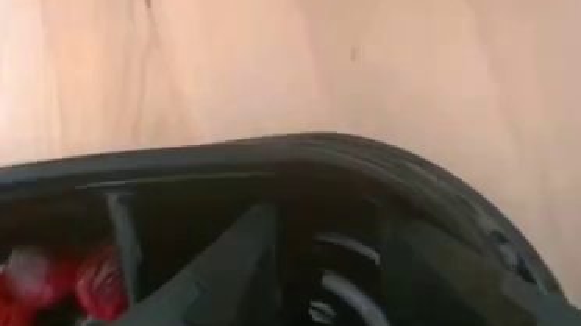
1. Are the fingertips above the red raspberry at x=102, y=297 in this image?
Yes.
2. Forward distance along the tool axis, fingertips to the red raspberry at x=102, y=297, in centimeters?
About 1.4 centimeters, forward only.
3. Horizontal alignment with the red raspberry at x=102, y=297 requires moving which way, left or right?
I'm going with left.
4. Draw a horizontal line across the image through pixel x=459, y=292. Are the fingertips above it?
Yes.
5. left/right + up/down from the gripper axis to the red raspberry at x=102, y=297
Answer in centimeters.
Move the gripper 5.9 centimeters left and 2.6 centimeters down.
